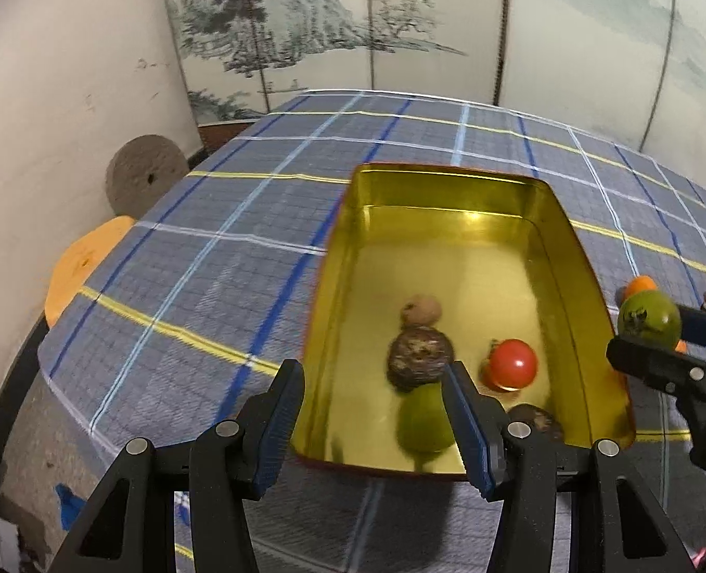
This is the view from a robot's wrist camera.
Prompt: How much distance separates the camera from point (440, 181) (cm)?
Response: 26.4 cm, roughly.

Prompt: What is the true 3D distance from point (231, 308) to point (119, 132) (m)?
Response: Looks like 1.484 m.

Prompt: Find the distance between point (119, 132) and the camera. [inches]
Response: It's roughly 41.8 in from the lens.

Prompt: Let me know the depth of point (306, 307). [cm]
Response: Maybe 23.3 cm.

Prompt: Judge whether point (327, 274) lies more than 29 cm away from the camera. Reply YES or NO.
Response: NO

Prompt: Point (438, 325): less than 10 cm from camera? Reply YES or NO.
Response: NO

